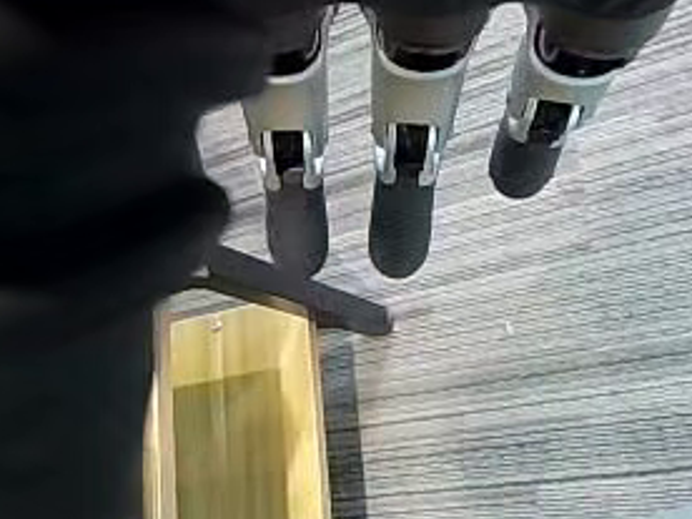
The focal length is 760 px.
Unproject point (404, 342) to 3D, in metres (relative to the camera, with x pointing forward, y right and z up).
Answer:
(0.621, 0.049, -0.069)

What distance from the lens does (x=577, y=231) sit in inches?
22.09

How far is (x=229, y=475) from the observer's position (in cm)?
56.2

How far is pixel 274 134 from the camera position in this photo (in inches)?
5.35

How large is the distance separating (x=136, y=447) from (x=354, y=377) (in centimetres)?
58.5

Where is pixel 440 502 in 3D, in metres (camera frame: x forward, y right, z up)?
(0.582, 0.073, -0.191)

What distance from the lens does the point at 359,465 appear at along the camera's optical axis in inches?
24.55

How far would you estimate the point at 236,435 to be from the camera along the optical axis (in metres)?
0.566

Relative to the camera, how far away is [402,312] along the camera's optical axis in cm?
62.7

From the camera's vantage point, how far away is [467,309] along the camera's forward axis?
59.7 cm

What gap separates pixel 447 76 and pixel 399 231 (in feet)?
0.178

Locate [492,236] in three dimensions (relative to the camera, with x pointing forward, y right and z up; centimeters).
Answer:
(59.7, 11.7, 1.7)

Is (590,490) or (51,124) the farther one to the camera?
(590,490)

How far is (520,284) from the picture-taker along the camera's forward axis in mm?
578

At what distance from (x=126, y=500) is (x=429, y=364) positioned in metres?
0.555

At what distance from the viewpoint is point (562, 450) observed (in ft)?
1.773

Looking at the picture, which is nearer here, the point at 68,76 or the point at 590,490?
the point at 68,76

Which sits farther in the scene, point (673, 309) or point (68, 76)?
point (673, 309)

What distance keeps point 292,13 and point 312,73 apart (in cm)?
5.4

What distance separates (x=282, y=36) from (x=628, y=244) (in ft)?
1.684
